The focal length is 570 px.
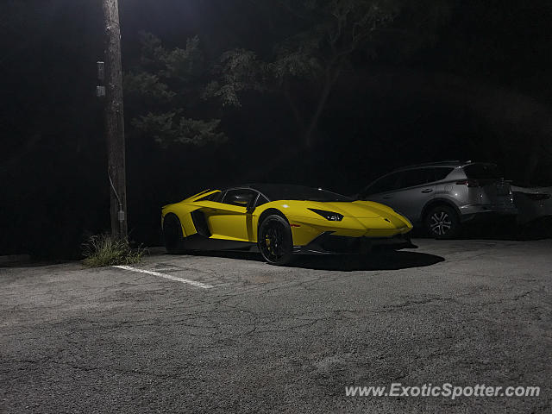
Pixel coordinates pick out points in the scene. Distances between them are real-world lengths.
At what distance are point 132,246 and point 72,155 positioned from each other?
325 centimetres

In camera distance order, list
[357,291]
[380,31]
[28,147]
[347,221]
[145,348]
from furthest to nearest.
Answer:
1. [380,31]
2. [28,147]
3. [347,221]
4. [357,291]
5. [145,348]

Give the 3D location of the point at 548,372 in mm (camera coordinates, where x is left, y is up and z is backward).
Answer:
(-1682, -1018, -3490)

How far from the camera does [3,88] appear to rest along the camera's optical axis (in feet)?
45.0

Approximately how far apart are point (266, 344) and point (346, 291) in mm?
2027

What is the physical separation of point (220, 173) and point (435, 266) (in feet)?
42.4

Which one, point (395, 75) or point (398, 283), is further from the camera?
point (395, 75)

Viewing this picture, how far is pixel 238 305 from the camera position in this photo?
554cm

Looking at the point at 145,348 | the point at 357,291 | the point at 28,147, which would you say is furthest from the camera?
the point at 28,147

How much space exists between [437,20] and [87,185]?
1184 centimetres

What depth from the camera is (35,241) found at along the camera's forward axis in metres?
14.7

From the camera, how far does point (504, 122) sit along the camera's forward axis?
2309cm

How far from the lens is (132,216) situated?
667 inches

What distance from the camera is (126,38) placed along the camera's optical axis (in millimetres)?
16359

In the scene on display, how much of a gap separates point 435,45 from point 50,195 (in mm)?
13404

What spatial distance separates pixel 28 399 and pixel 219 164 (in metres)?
16.7

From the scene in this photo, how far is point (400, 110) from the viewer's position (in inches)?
938

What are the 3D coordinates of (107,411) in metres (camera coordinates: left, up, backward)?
(0.91, -1.10, -3.05)

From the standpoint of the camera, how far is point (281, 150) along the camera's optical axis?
21766 millimetres

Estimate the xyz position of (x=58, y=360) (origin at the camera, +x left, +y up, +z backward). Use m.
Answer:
(1.52, -1.07, -3.95)

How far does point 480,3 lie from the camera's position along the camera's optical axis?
67.8 feet

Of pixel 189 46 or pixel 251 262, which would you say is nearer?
pixel 251 262

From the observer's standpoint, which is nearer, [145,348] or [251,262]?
[145,348]
